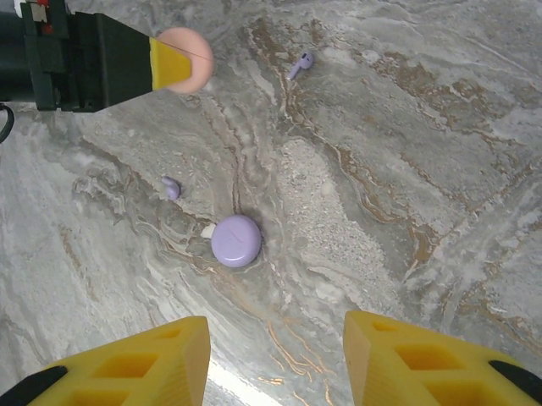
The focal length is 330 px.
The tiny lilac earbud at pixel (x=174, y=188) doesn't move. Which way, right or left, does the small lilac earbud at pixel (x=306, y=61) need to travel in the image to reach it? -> Left.
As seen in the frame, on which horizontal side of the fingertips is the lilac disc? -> Left.
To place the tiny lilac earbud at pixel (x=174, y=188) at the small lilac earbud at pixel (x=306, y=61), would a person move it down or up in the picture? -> Up.
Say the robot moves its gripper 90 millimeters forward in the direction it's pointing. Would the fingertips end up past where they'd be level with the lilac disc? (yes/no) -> No.
